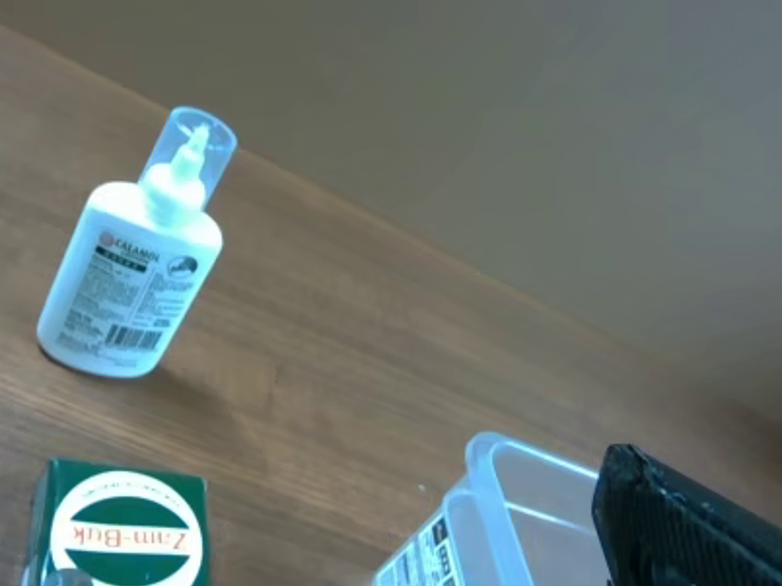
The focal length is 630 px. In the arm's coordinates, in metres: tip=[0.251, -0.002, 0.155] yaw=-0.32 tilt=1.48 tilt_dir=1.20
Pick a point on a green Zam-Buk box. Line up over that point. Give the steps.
Green Zam-Buk box: pixel (119, 522)
Spot straight below the gripper: below the picture
Error right in the picture ≈ 0.006 m
Error up in the picture ≈ 0.081 m
Picture right, in the arm's axes = (cos(yaw), sin(yaw)) = (cos(-0.32), sin(-0.32)) = (0.949, -0.315)
Picture up, in the arm's axes = (-sin(yaw), cos(yaw)) = (0.315, 0.949)
Move = error right × picture right + error up × picture up = 0.006 × (0.949, -0.315) + 0.081 × (0.315, 0.949) = (0.031, 0.075) m
Target = tip + move = (0.251, -0.002) + (0.031, 0.075) = (0.282, 0.073) m
Length of the move = √(0.031² + 0.075²) = 0.081 m
Lined up before the move (within 0.02 m)? 0.081 ≥ 0.02, so no
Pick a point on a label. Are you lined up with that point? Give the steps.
Label: pixel (141, 281)
Spot straight below the gripper: below the picture
Error right in the picture ≈ -0.022 m
Error up in the picture ≈ 0.168 m
Picture right, in the arm's axes = (cos(yaw), sin(yaw)) = (cos(-0.32), sin(-0.32)) = (0.949, -0.315)
Picture up, in the arm's axes = (-sin(yaw), cos(yaw)) = (0.315, 0.949)
Move = error right × picture right + error up × picture up = -0.022 × (0.949, -0.315) + 0.168 × (0.315, 0.949) = (0.032, 0.166) m
Target = tip + move = (0.251, -0.002) + (0.032, 0.166) = (0.283, 0.164) m
Length of the move = √(0.032² + 0.166²) = 0.169 m
Lined up (within 0.02 m)? 0.169 ≥ 0.02, so no
